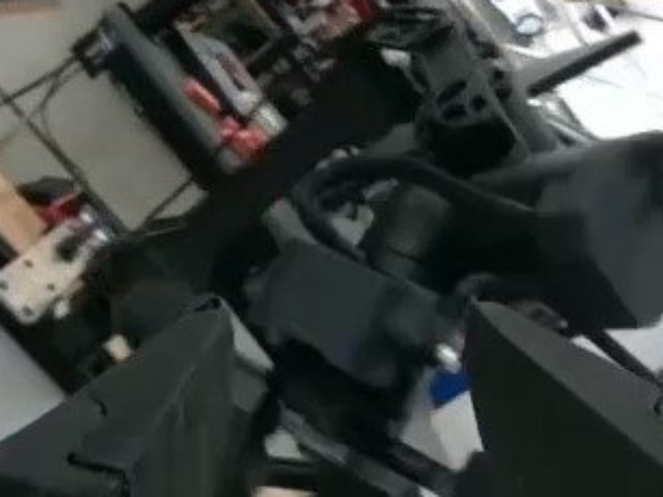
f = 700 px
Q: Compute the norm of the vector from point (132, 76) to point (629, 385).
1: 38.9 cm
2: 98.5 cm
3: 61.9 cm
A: 2: 98.5 cm
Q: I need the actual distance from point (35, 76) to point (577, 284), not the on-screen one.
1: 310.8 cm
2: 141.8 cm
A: 1: 310.8 cm
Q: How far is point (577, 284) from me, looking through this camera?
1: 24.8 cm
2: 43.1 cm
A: 1: 24.8 cm
